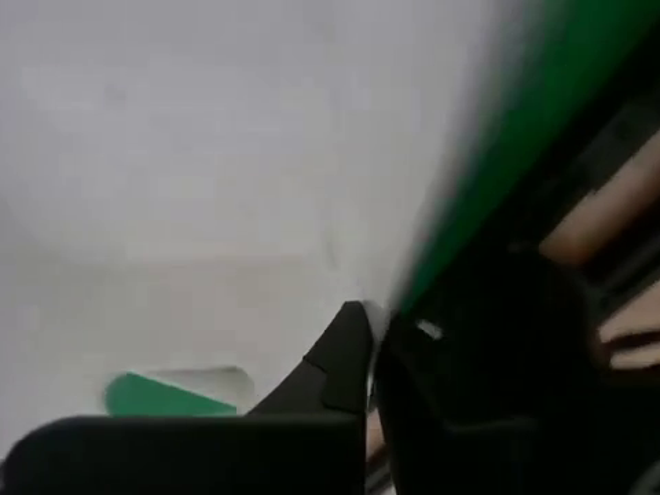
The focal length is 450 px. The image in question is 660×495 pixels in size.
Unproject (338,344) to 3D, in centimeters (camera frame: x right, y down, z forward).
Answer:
(0.2, 1.8, 8.1)

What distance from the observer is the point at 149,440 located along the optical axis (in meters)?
0.034

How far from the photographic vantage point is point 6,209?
177 mm

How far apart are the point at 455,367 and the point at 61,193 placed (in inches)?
6.51

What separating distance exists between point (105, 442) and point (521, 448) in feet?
0.115

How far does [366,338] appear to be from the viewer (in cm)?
8.5

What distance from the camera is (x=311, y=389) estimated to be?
65 mm

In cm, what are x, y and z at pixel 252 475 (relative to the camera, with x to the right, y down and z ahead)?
(-0.6, 1.8, 3.5)

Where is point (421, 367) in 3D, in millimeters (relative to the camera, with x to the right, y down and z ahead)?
(15, 20, 72)

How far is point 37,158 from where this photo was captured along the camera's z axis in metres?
0.166

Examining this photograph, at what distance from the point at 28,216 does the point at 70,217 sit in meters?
0.017

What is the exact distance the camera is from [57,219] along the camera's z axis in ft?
0.587

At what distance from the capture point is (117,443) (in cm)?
3.4

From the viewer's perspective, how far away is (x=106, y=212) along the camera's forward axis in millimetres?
177

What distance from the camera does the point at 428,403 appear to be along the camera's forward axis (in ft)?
0.207
